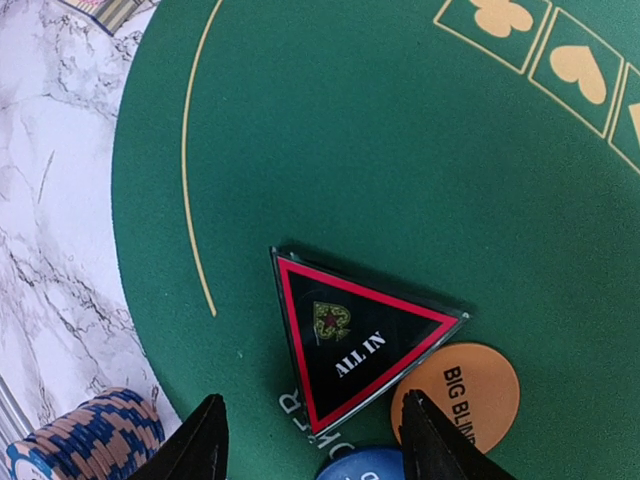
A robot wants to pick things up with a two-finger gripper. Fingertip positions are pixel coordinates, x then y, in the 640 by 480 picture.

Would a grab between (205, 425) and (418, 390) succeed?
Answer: No

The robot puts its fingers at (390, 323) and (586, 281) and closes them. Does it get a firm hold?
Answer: No

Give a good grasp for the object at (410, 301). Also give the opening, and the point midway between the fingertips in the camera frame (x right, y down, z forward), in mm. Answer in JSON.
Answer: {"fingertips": [[261, 355], [489, 302]], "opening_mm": 82, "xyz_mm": [22, 32, 111]}

